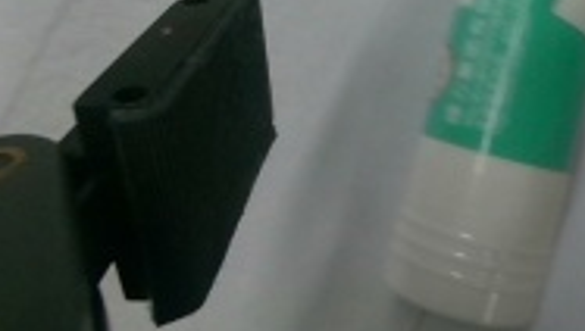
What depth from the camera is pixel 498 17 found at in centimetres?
9.8

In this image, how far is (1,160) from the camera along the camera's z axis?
0.274ft

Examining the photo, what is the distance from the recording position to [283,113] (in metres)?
0.133

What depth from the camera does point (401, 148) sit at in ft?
0.413

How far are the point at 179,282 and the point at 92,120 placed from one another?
22mm

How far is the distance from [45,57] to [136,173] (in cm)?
7.8

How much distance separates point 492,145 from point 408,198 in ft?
0.055

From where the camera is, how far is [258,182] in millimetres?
135

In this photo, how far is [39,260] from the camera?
0.067 meters

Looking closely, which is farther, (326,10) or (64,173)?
(326,10)

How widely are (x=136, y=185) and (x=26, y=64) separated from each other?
0.262 feet

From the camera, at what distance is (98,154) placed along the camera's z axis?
8.2 centimetres

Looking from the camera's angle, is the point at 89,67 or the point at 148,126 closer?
the point at 148,126

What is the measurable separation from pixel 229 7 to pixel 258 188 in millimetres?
45

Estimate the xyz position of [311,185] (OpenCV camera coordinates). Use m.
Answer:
(0.004, 0.004, 0.132)

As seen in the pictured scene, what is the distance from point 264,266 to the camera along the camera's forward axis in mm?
135

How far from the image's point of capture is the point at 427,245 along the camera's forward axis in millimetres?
104

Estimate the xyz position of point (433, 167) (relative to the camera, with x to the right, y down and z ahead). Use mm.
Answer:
(22, 0, 104)

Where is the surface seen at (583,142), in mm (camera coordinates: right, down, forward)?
(52, -4, 116)
